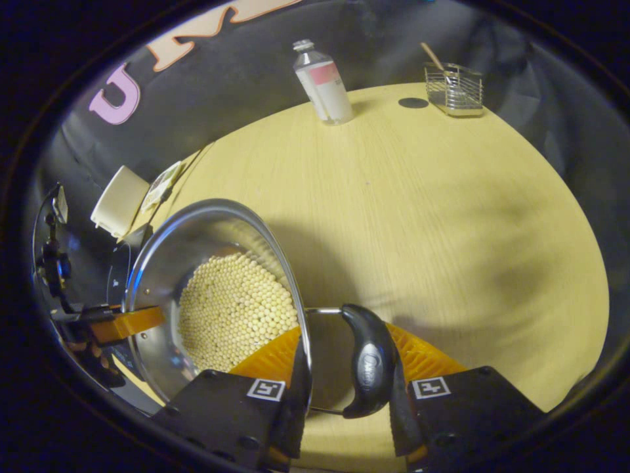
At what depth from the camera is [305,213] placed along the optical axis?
9.29 inches

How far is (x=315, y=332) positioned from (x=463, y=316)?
0.126 m

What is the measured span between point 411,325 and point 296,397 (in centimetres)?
11.6

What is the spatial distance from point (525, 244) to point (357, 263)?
0.170m

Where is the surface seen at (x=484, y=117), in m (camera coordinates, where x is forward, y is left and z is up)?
(0.207, -0.266, 0.230)

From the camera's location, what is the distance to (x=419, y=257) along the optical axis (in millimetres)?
164

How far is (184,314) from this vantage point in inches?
8.93

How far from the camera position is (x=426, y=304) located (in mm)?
143

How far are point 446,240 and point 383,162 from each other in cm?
13.3

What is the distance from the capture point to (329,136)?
11.80 inches

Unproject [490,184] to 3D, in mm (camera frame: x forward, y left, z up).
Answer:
(164, -187, 68)

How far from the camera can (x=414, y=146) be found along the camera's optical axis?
0.226 meters

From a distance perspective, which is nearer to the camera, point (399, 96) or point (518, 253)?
point (518, 253)

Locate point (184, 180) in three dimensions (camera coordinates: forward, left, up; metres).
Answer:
(0.450, 0.343, 0.162)

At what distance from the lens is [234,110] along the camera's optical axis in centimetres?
42.0

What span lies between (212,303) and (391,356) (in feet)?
0.692

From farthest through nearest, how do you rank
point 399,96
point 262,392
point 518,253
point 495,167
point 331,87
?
1. point 399,96
2. point 331,87
3. point 495,167
4. point 518,253
5. point 262,392

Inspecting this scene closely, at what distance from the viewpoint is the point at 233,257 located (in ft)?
0.746

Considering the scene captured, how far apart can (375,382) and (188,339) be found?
247 mm

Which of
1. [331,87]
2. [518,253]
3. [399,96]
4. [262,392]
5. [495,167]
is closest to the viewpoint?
[262,392]

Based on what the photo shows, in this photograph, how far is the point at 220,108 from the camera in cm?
40.5

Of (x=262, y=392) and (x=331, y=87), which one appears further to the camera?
(x=331, y=87)

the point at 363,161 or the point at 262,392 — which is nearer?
the point at 262,392
